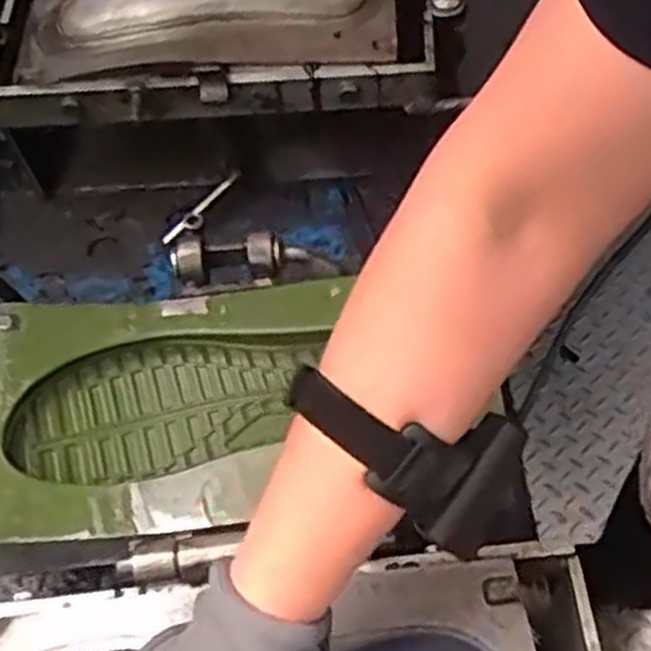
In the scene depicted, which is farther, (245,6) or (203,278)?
(245,6)

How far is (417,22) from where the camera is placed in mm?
822

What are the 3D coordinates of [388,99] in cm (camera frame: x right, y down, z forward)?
(5.8, -20.3, 78.1)

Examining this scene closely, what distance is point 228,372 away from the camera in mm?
631

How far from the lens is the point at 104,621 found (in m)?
0.51

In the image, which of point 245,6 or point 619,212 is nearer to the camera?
point 619,212

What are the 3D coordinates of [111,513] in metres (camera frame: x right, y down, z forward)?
(-0.129, 0.115, 0.548)

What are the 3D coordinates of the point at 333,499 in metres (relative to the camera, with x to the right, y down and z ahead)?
(0.004, 0.076, 0.381)

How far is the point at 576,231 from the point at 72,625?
35.9 centimetres

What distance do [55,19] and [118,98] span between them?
10.9 centimetres

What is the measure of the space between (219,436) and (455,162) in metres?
0.30

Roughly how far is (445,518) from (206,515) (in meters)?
0.19

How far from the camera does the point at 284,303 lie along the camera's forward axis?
623 millimetres

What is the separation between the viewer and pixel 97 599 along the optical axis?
520 millimetres

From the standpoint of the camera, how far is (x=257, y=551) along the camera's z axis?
0.39 metres

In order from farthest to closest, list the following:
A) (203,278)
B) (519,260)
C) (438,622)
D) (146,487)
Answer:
(203,278)
(146,487)
(438,622)
(519,260)

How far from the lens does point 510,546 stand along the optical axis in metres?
0.51

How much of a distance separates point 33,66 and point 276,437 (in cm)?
43.9

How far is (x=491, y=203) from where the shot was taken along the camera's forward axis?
35.2cm

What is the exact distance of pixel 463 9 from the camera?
80.1 cm

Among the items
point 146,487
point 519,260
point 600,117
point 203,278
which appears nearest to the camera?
point 600,117

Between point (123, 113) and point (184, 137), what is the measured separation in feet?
0.29

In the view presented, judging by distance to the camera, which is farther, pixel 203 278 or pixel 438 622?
pixel 203 278
